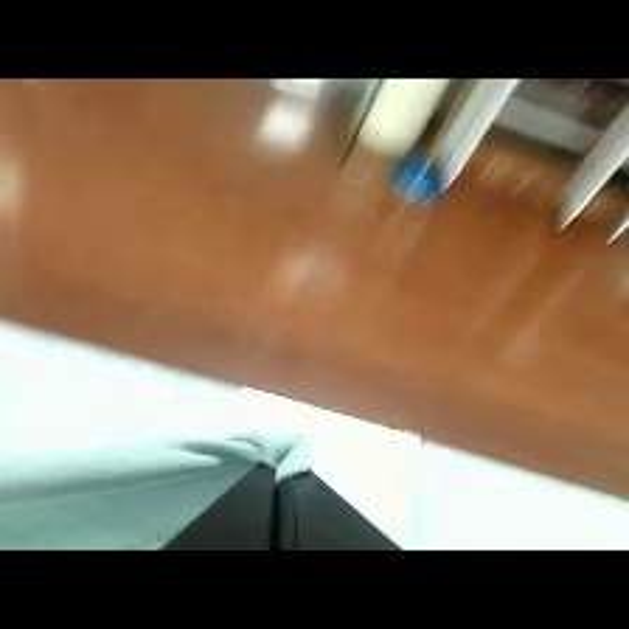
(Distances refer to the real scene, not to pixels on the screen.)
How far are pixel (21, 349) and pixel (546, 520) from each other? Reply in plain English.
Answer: About 69.1 cm, straight-line.
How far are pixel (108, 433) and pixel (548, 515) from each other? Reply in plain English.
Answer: About 57.3 cm, straight-line.
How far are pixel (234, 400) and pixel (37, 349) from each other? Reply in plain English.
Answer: About 24.1 cm, straight-line.
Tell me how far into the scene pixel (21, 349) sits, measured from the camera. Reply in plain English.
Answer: Approximately 75.1 cm.
